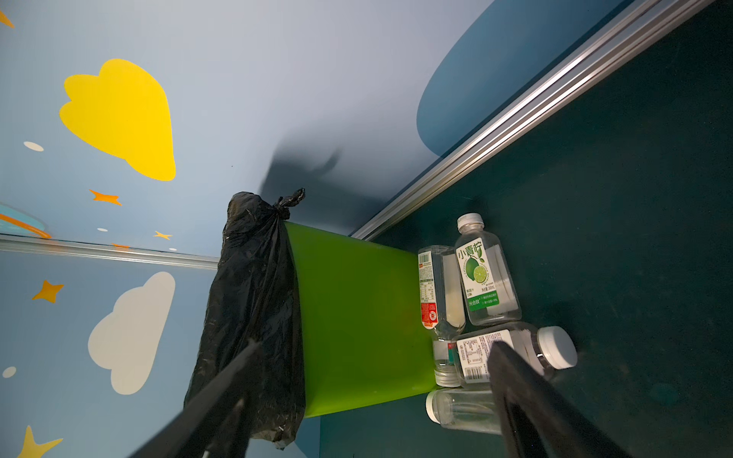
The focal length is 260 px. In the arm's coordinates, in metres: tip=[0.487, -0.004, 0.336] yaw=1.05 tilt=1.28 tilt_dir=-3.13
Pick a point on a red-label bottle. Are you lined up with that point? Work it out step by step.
Red-label bottle: pixel (434, 293)
Going straight down, the gripper lands at: (668, 356)
Gap right in the image ≈ -0.223 m
Gap up in the image ≈ 0.090 m
Image right, in the arm's axes = (cos(yaw), sin(yaw)) = (cos(1.05), sin(1.05)) = (0.498, 0.867)
Image up, in the arm's axes = (-sin(yaw), cos(yaw)) = (-0.867, 0.498)
Move = gap right × image right + gap up × image up = -0.223 × (0.498, 0.867) + 0.090 × (-0.867, 0.498) = (-0.189, -0.149) m
Goal = tip + move = (0.487, -0.004) + (-0.189, -0.149) = (0.298, -0.153) m
Length of the move = √((-0.189)² + (-0.149)²) = 0.241 m
Lined up (within 0.02 m)? 0.241 ≥ 0.02, so no
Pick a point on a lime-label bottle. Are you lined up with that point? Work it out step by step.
Lime-label bottle: pixel (488, 278)
Going straight down, the gripper lands at: (668, 356)
Gap right in the image ≈ -0.137 m
Gap up in the image ≈ 0.096 m
Image right, in the arm's axes = (cos(yaw), sin(yaw)) = (cos(1.05), sin(1.05)) = (0.498, 0.867)
Image up, in the arm's axes = (-sin(yaw), cos(yaw)) = (-0.867, 0.498)
Move = gap right × image right + gap up × image up = -0.137 × (0.498, 0.867) + 0.096 × (-0.867, 0.498) = (-0.151, -0.071) m
Goal = tip + move = (0.487, -0.004) + (-0.151, -0.071) = (0.336, -0.075) m
Length of the move = √((-0.151)² + (-0.071)²) = 0.167 m
Lined up (within 0.02 m)? 0.167 ≥ 0.02, so no
